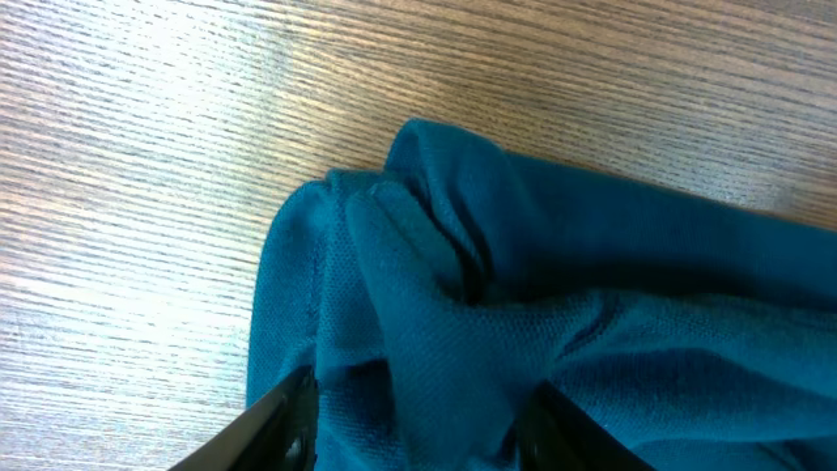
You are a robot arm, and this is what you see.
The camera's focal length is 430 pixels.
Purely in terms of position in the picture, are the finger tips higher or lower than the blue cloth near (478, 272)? Lower
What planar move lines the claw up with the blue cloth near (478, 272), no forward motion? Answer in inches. 0.7 in to the right / 0.4 in up
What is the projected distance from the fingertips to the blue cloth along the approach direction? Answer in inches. Roughly 1.3 in
